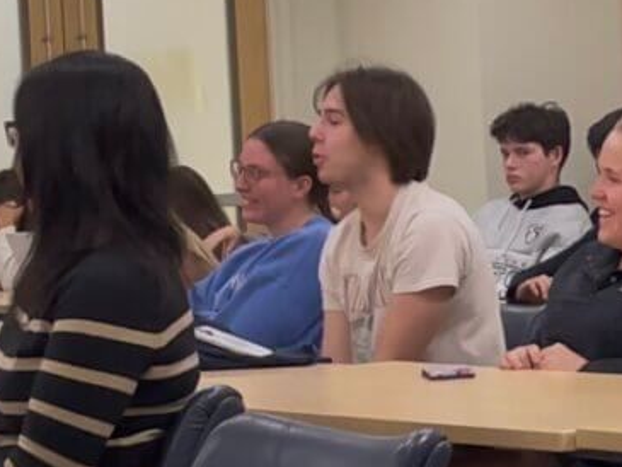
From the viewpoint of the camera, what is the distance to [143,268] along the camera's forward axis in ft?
11.2

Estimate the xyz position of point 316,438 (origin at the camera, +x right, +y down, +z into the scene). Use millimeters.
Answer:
(6, 250, 2876)

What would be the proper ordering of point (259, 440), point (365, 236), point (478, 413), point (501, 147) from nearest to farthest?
point (259, 440) → point (478, 413) → point (365, 236) → point (501, 147)

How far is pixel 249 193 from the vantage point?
5973mm

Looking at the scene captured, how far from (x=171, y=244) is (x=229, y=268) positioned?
2521 mm

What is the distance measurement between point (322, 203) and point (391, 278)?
794mm

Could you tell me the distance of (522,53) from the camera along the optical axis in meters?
9.68

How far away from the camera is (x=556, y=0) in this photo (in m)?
9.74

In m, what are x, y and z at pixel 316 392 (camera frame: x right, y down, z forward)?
(0.01, 0.31, 4.51)

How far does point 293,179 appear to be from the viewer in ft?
19.5

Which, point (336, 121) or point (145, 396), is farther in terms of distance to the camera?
point (336, 121)

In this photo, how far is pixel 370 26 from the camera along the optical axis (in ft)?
33.9

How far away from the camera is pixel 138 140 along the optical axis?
3497 mm

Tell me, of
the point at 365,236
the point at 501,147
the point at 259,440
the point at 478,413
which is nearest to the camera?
the point at 259,440

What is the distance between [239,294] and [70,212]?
7.74 ft

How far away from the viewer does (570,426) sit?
147 inches

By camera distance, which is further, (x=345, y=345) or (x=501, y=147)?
(x=501, y=147)

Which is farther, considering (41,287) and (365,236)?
(365,236)

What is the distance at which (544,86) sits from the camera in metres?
9.72

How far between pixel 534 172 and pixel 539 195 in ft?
0.28

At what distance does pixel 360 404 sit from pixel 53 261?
0.96 m

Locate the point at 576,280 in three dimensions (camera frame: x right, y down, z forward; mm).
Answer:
(552, 97, 4867)

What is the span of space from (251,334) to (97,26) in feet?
15.3
